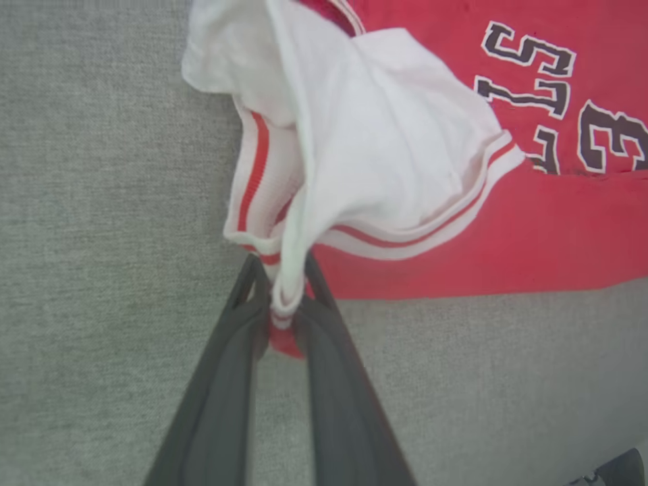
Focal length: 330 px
- Say the depth of point [624, 167]. Give it in centimeters. Answer in JSON.
- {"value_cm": 21.4}
- Point [136, 432] is it farther from camera than point [543, 239]? Answer in JSON.
- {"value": false}
- Give me the depth of point [85, 426]. Give it in centimeters. Answer in JSON.
- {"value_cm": 11.7}
- Can you tell how far point [130, 379] is from the camera (centimeters)? Answer in JSON.
- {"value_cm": 12.3}
- I'd like the distance from the camera to point [0, 177]. Give it in centimeters. Answer in JSON.
- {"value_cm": 10.8}
- Point [130, 379] and point [624, 167]: distance (centimeters)? Answer in JSON.
- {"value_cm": 29.8}
- What depth would a depth sensor at the camera report for point [33, 250] (centimeters)? Answer in JSON.
- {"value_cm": 11.1}
- What's the as-the-crow-flies distance from point [85, 426] to point [543, 239] (centimeters)? Answer in JSON.
- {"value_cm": 23.0}
